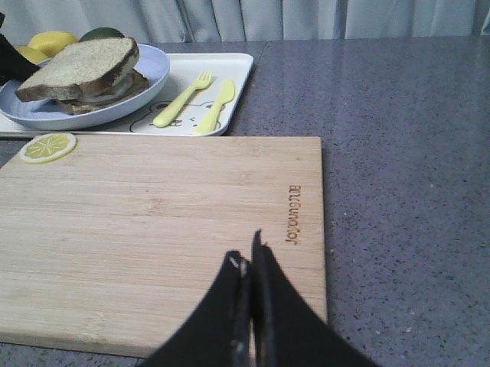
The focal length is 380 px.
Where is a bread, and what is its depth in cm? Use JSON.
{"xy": [80, 64], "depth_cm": 49.3}
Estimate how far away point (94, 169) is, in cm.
38.1
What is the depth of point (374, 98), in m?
0.49
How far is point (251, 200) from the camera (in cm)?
32.3
